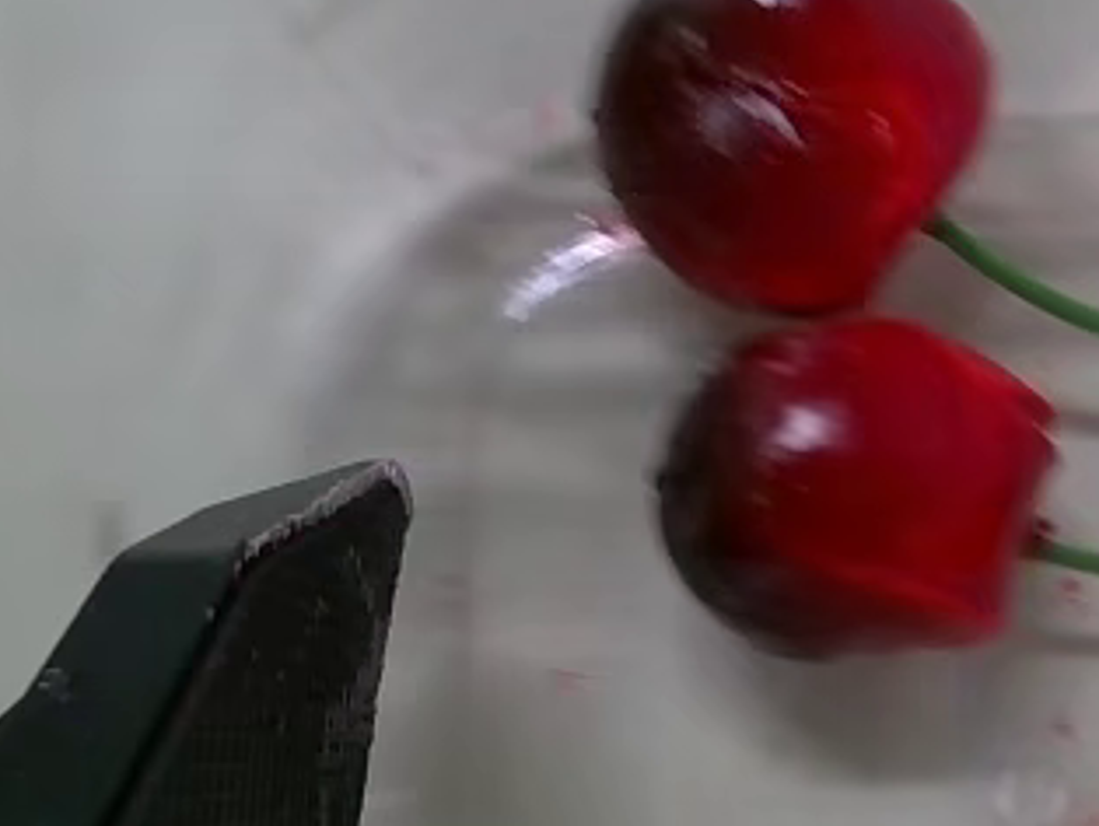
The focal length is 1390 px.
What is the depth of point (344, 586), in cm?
8.9
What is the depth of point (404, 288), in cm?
12.5
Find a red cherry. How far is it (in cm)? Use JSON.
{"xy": [796, 82], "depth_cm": 10.9}
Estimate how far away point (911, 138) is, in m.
0.112
